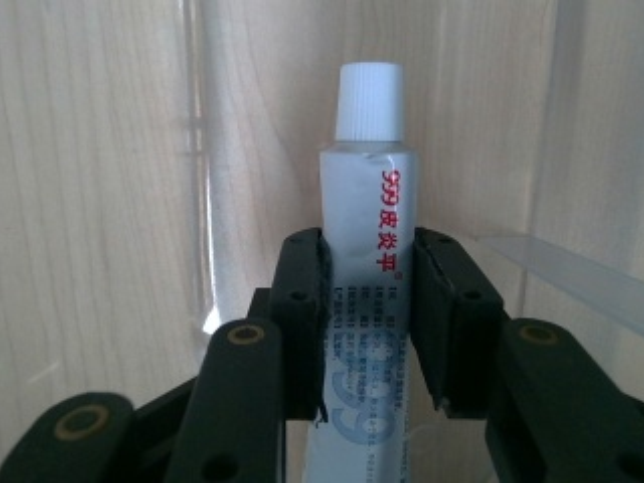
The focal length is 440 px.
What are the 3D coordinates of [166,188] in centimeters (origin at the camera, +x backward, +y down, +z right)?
(-11.8, -1.4, -4.2)

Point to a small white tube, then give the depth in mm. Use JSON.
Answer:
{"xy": [365, 202], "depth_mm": 90}

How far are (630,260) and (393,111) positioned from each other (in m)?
0.098

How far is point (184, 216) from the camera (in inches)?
4.73

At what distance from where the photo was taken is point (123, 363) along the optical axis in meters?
0.129

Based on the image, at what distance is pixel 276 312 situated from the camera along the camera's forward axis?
77 mm

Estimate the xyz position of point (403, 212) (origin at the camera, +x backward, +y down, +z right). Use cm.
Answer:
(-9.1, -0.6, 1.7)

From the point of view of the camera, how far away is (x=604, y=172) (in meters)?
0.127

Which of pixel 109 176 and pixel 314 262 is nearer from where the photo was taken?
pixel 314 262

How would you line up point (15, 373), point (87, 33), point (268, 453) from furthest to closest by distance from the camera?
1. point (15, 373)
2. point (87, 33)
3. point (268, 453)

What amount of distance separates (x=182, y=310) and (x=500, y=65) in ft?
0.367

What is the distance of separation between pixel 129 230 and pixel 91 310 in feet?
0.088

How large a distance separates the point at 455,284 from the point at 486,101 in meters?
0.064

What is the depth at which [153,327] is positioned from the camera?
0.127 meters

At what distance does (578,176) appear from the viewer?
0.126m

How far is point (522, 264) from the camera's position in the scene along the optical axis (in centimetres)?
13.1

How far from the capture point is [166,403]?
6.8cm
